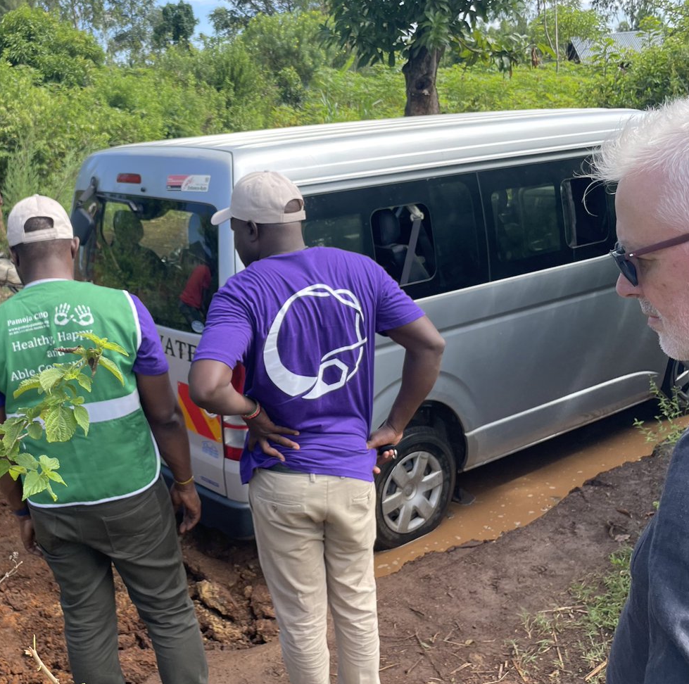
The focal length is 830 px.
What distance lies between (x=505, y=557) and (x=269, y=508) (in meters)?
1.83

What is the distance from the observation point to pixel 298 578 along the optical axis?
2.84 metres

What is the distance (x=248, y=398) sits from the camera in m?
2.79

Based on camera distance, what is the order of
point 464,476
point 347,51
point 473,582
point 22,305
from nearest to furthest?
point 22,305, point 473,582, point 464,476, point 347,51

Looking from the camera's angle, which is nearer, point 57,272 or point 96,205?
point 57,272

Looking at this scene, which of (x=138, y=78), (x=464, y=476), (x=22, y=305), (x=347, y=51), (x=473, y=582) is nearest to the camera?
(x=22, y=305)

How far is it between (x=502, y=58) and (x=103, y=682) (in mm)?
7551

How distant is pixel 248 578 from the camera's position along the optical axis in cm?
432

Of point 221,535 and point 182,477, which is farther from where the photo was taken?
point 221,535

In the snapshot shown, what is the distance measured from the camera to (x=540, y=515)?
4.97m

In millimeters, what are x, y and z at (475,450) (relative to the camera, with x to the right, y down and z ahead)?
(755, 622, 4781)

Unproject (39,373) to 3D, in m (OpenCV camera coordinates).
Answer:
(-0.89, 0.09, 2.43)

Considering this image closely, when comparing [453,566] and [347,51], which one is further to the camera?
[347,51]

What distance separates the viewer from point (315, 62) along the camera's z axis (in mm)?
25169

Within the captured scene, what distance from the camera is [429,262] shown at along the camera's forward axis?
14.1 feet

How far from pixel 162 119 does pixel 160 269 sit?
13.9 metres

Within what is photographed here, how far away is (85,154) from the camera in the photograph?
12240 millimetres

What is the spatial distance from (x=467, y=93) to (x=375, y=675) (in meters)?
12.2

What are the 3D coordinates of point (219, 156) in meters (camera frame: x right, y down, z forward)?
(-0.56, -0.83, 3.70)

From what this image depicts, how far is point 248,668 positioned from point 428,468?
5.00 ft

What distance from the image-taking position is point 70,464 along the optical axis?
9.00 ft

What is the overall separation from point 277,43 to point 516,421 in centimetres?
2276

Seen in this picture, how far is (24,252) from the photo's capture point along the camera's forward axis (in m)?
2.75
